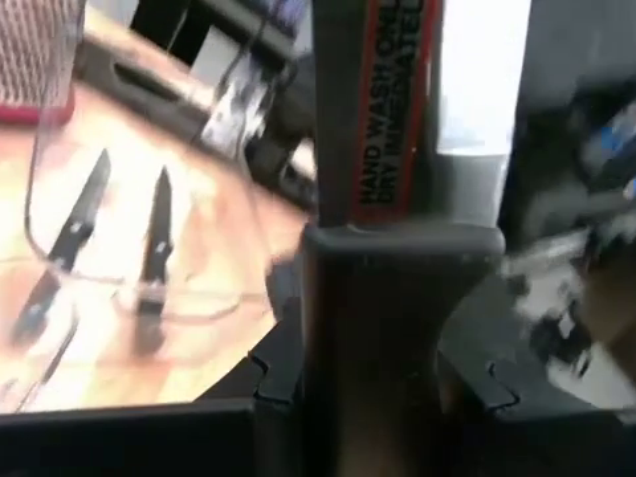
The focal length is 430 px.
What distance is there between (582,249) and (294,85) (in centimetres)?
38.8

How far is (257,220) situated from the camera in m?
0.51

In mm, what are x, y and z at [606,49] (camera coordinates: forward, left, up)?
(110, -74, 49)

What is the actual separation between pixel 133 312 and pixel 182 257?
0.264 ft

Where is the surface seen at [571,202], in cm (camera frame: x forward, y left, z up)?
(14.9, -8.9, 1.3)

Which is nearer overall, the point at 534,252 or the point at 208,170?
the point at 534,252

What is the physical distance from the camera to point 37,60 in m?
0.36

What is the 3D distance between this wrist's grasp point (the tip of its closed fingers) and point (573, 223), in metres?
0.09

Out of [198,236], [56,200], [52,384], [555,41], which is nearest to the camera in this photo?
[555,41]

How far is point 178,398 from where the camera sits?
1.015 ft

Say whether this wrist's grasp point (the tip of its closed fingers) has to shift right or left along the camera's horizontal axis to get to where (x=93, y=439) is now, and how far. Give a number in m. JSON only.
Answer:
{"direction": "left", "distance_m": 0.029}

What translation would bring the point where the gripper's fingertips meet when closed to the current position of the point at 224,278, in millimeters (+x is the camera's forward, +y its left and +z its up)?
(304, 100, -19)

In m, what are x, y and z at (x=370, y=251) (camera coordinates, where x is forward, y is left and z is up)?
(0.053, -0.006, -0.002)

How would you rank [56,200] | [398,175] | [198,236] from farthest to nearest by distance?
[198,236] > [56,200] > [398,175]

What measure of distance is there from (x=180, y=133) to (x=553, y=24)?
46.7cm

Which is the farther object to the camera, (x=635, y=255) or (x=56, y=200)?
(x=56, y=200)

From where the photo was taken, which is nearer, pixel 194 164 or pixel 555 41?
pixel 555 41

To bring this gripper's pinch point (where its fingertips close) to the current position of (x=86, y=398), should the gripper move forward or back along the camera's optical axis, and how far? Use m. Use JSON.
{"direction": "forward", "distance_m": 0.164}

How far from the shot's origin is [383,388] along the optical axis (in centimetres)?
6.1

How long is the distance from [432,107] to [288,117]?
0.48m

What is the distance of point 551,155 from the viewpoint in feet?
0.49

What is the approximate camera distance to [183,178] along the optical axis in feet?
1.56

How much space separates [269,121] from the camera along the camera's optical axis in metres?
0.53

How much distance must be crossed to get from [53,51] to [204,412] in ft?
1.42

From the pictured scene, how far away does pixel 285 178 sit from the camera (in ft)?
1.82

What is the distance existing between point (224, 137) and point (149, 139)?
92 millimetres

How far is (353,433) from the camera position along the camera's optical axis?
6.4 centimetres
